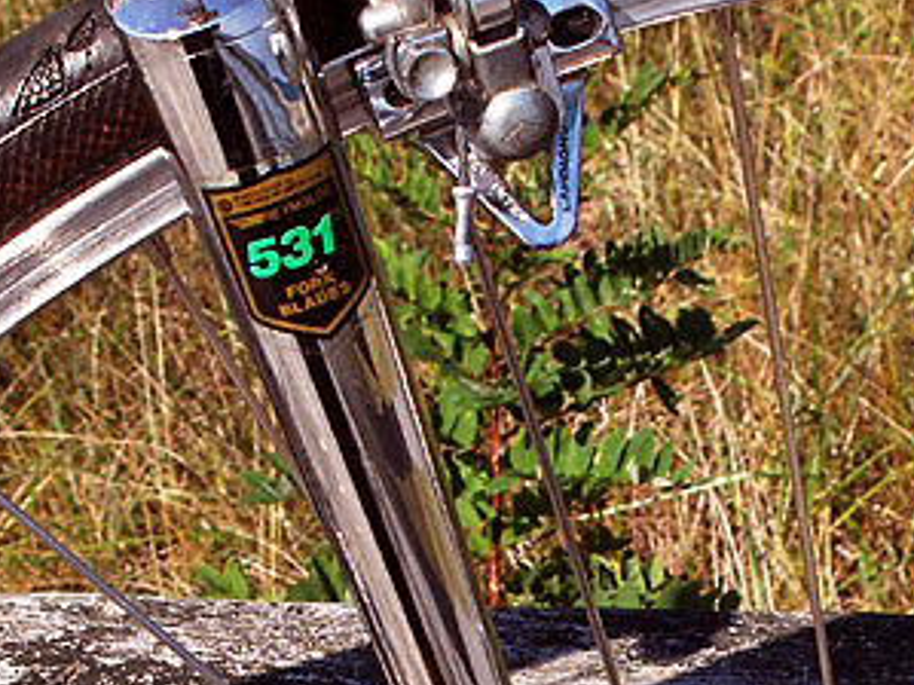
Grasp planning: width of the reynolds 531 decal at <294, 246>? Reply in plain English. Looks like 32 millimetres.
